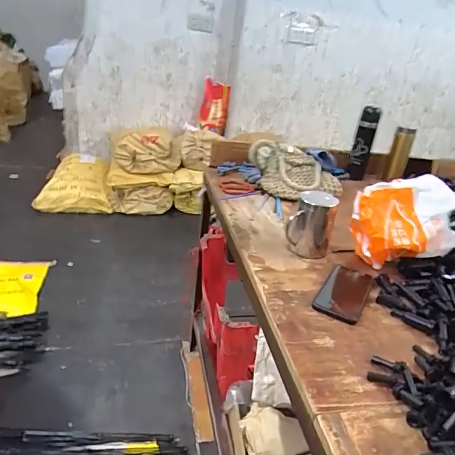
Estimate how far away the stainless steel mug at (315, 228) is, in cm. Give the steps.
Edge pixels: (319, 190), (302, 257)
Real span: about 14.1 cm
Apparent span = sqrt((319 - 302)^2 + (257 - 190)^2) = 69 px
Focal length: about 380 px
Distance = focal length * real span / apparent span = 380 * 14.1 / 69 = 77.7 cm
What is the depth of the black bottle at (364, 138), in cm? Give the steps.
Edge pixels: (372, 106), (352, 180)
Real span: about 24.7 cm
Apparent span = sqrt((372 - 352)^2 + (180 - 106)^2) = 77 px
Distance = focal length * real span / apparent span = 380 * 24.7 / 77 = 121.9 cm
